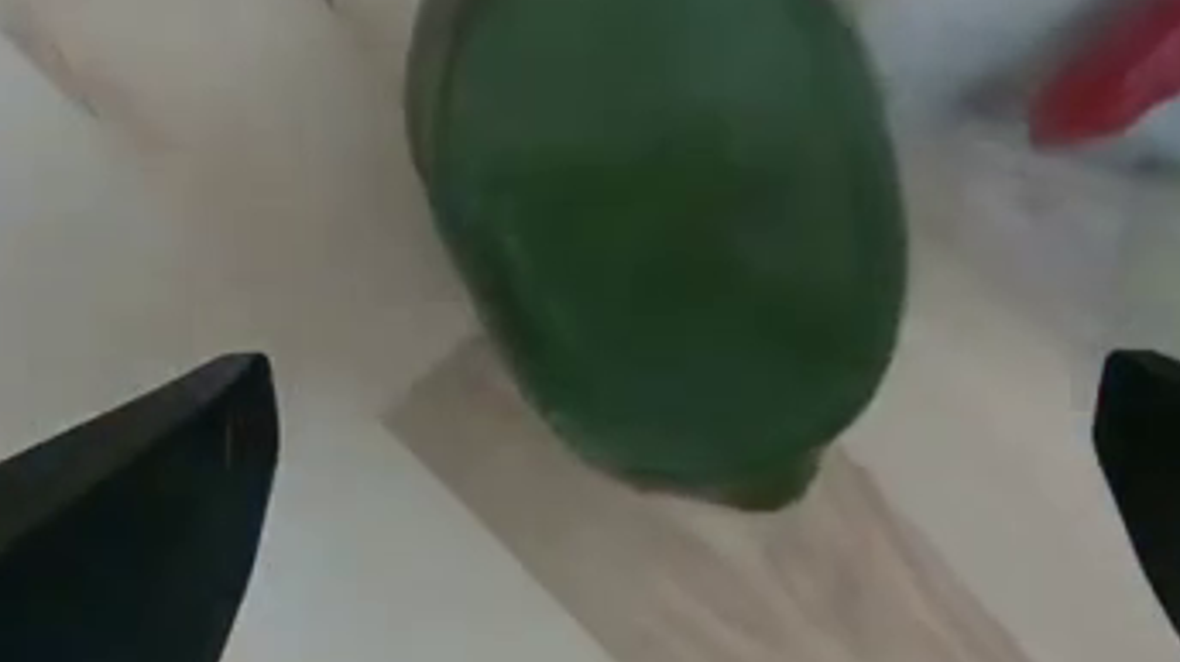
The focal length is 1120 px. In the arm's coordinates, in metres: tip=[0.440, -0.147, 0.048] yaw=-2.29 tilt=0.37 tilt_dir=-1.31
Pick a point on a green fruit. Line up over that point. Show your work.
Green fruit: at (650, 135)
Spot straight below the gripper: (669, 397)
Offset right in the image ≈ -0.002 m
Offset up in the image ≈ 0.028 m
Image right, in the arm's axes = (cos(yaw), sin(yaw)) = (cos(-2.29), sin(-2.29)) = (-0.659, -0.752)
Image up, in the arm's axes = (-sin(yaw), cos(yaw)) = (0.752, -0.659)
Move = offset right * image right + offset up * image up = -0.002 * (-0.659, -0.752) + 0.028 * (0.752, -0.659) = (0.022, -0.017) m
Target = tip + move = (0.440, -0.147) + (0.022, -0.017) = (0.462, -0.164) m
Length of the move = sqrt(0.022^2 + (-0.017)^2) = 0.028 m
Lined up before moving (within 0.02 m)? 0.028 >= 0.02, so no
